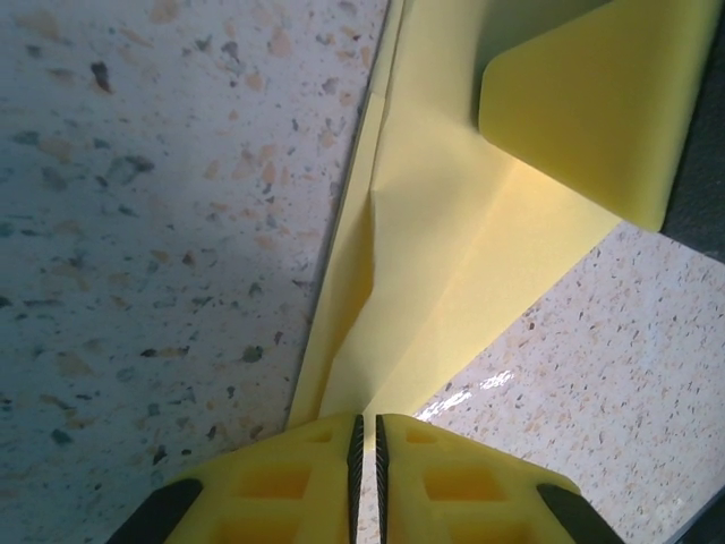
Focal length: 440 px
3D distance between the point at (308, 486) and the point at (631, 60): 0.08 m.
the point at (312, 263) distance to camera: 0.08 m.
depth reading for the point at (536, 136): 0.08 m.
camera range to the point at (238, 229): 0.07 m.
